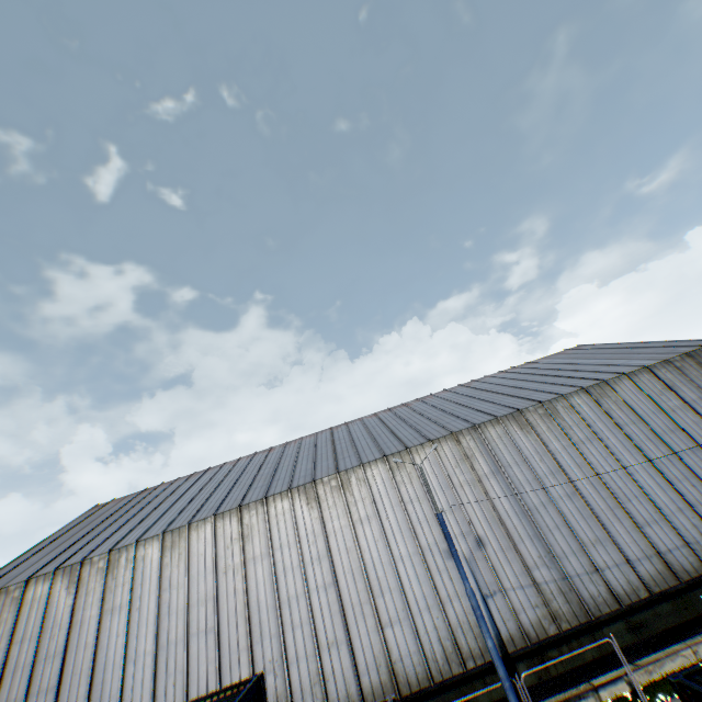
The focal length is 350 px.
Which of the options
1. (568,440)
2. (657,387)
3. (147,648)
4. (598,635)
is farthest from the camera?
(657,387)

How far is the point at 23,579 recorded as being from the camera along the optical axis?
62.1 ft

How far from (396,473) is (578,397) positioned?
12046mm

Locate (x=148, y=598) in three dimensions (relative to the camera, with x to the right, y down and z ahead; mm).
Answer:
(-10090, 12332, 17500)

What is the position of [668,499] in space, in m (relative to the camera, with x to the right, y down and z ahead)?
(15.63, 7.32, 17.28)

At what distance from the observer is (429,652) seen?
14.9 meters

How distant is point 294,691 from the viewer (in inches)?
576

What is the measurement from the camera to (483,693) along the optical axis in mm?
14008

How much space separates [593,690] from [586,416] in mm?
12428

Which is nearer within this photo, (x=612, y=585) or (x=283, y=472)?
(x=612, y=585)

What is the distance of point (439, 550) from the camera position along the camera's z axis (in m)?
17.2

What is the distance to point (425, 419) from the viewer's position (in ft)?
84.3

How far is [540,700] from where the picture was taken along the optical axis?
1354 centimetres

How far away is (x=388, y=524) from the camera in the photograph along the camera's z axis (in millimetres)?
18188

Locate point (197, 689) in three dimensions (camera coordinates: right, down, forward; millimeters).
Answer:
(-6573, 14536, 15078)

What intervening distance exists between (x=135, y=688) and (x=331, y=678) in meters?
8.72

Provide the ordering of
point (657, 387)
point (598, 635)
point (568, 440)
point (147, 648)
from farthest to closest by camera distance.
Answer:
point (657, 387)
point (568, 440)
point (147, 648)
point (598, 635)

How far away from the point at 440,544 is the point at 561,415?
34.2ft

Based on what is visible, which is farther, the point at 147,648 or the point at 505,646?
the point at 147,648

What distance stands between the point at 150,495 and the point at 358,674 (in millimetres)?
21918

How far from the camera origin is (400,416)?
29000mm

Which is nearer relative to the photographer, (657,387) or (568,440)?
(568,440)

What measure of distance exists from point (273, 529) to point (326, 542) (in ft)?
9.87
